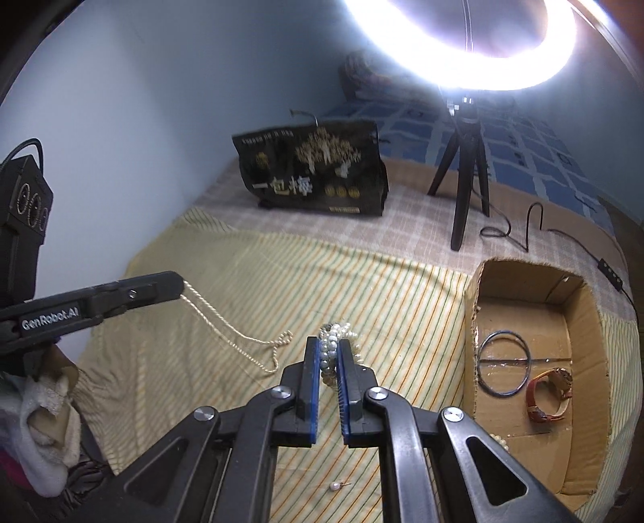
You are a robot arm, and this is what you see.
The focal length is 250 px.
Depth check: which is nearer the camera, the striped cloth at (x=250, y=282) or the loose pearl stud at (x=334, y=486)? The nearer one is the loose pearl stud.
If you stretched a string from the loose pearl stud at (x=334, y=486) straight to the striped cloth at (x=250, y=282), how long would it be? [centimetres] About 27.1 centimetres apart.
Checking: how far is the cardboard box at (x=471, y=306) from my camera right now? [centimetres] Roughly 20.1 centimetres from the viewpoint.
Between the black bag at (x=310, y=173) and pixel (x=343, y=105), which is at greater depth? Pixel (x=343, y=105), I'd say.
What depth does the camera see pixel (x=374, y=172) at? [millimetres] I'd say 310 millimetres.
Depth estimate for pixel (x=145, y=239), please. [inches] Approximately 17.0 inches.
